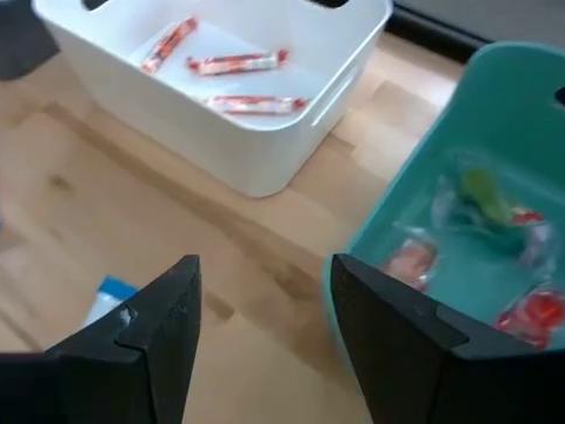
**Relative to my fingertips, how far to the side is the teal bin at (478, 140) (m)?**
0.148 metres to the right

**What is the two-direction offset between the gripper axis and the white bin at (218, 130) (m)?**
0.022 metres to the left and 0.024 metres up

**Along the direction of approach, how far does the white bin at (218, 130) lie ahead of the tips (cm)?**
10.9 centimetres

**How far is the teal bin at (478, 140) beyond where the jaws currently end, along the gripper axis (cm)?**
15.9 centimetres

